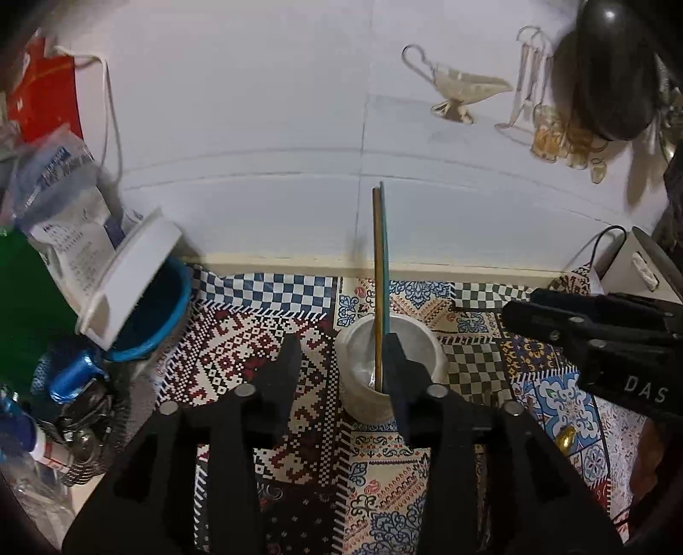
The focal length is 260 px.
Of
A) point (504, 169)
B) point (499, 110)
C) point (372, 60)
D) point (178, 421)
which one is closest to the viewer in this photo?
point (178, 421)

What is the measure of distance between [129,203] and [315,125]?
302 mm

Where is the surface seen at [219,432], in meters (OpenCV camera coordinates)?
(-0.036, 0.046, 0.061)

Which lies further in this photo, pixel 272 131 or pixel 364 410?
pixel 272 131

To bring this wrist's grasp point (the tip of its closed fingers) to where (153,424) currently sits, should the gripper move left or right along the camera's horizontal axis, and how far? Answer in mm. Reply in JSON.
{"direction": "left", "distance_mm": 60}

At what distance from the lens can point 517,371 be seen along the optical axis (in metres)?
0.279

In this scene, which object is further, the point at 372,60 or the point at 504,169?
the point at 504,169

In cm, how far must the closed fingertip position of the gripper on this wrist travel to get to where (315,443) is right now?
16.5

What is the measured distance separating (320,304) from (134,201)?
0.324 m

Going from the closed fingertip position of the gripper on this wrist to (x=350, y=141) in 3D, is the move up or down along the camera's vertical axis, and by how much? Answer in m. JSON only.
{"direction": "up", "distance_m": 0.177}

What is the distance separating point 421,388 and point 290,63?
0.926 ft

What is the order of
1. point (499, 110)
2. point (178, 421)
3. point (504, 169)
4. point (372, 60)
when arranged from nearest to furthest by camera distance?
1. point (178, 421)
2. point (372, 60)
3. point (499, 110)
4. point (504, 169)

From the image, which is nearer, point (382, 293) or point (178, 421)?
point (178, 421)

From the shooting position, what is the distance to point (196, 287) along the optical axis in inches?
13.71

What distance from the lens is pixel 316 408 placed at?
0.828ft

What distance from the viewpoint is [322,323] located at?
1.098 feet

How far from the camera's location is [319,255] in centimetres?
36.1

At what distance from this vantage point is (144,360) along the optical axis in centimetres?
23.4

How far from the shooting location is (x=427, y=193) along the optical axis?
294 millimetres

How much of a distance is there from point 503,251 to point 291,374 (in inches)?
14.81

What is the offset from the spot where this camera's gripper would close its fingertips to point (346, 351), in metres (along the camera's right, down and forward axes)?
(0.004, 0.027, 0.078)

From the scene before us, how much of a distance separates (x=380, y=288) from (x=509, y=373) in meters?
0.229

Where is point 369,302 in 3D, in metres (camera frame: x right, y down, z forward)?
(0.038, 0.037, 0.359)

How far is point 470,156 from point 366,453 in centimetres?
34.1

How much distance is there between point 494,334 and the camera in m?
0.326

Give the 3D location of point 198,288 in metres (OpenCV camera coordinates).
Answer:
(-0.214, 0.020, 0.348)

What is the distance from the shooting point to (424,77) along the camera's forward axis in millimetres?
199
